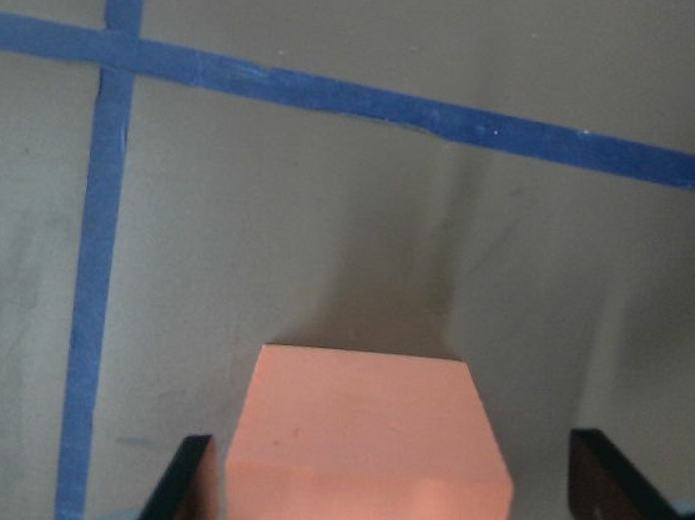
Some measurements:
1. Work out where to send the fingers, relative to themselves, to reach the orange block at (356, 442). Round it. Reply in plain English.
Relative to the gripper's fingertips, the orange block at (356, 442) is positioned 1 centimeter to the left, 2 centimeters up and 3 centimeters back.
